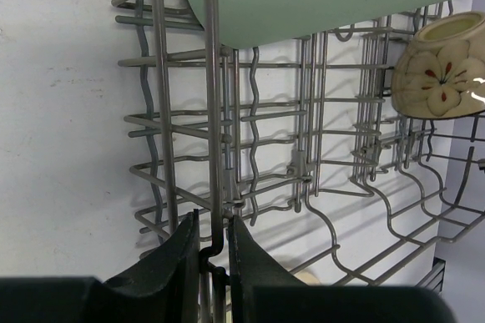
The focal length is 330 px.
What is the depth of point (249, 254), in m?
0.10
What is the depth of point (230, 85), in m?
0.23
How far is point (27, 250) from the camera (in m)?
0.17
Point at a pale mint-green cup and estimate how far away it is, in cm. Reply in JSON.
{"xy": [263, 11], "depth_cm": 15.8}
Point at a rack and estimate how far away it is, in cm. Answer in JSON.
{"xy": [387, 145], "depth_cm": 38.9}
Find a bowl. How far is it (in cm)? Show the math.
Location: (445, 76)
Endpoints: (444, 17), (444, 118)
Size in pixels = 118 - 17 = 101 px
Real size ≈ 9.4 cm
Depth = focal length × real size / size in pixels = 330 × 9.4 / 101 = 30.7 cm
